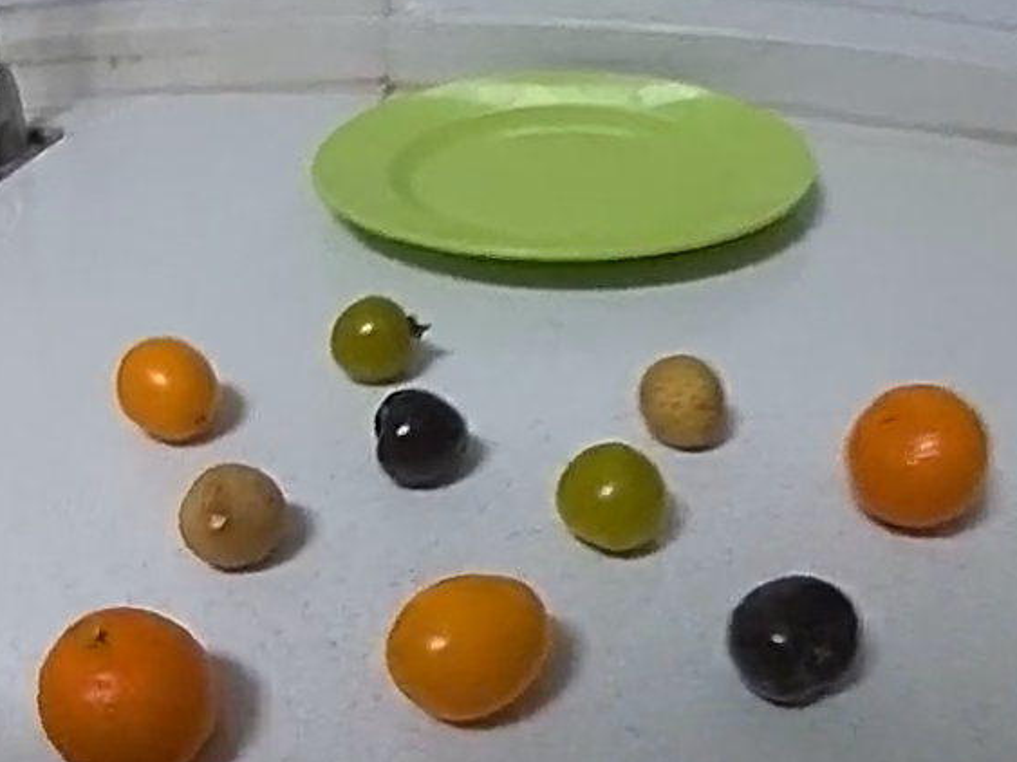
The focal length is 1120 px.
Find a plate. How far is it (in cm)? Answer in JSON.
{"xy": [501, 168], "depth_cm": 49.6}
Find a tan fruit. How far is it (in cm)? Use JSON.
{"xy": [230, 511], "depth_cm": 27.8}
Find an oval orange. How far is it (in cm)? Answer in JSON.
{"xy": [120, 683], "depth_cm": 21.9}
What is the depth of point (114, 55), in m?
0.62
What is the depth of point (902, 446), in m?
0.29
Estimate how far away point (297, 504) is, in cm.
31.3
